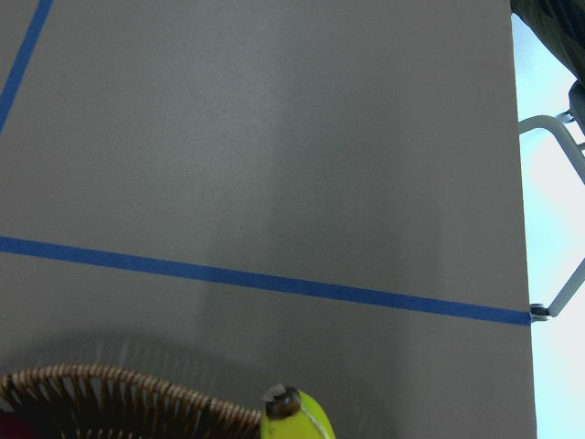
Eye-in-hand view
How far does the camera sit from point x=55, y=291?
From where the picture was taken, point x=55, y=291 is about 274 mm away.
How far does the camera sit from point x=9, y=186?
The z-distance from the camera to point x=9, y=186 is 290 mm.
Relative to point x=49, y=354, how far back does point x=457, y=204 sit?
The front-to-back separation from point x=49, y=354 back to point x=457, y=204 is 69 mm.
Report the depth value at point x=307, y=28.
The camera sees point x=307, y=28 at a depth of 362 mm.
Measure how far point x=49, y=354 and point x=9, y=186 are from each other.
distance from point x=49, y=354 to point x=9, y=186 is roughly 119 mm
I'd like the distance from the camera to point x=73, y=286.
Point x=73, y=286 appears at a camera distance of 277 mm.
